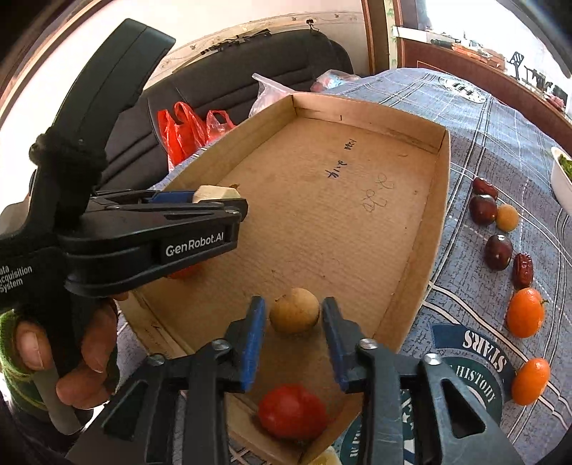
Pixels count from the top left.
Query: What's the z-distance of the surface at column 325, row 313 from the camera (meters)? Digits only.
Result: 0.104
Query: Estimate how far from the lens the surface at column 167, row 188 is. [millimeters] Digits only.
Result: 172
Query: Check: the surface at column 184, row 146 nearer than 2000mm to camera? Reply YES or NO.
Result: YES
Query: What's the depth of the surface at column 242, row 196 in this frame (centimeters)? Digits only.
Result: 19.4
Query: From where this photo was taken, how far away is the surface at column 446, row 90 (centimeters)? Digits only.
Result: 28.6
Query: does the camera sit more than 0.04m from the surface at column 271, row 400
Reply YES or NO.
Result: YES
